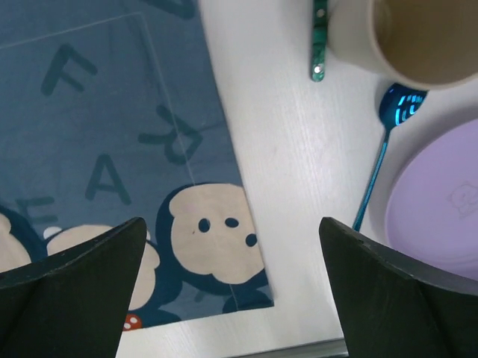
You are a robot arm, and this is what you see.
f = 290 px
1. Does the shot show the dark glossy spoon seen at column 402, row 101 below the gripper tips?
No.
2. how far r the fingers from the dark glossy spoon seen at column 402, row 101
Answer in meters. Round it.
Close to 0.22 m.
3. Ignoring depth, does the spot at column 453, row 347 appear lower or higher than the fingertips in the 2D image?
The spot at column 453, row 347 is lower in the 2D image.
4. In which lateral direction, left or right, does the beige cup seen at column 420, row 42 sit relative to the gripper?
Right, as far as I can tell.
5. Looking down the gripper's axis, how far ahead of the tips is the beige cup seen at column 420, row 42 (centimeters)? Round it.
Looks like 14 cm.
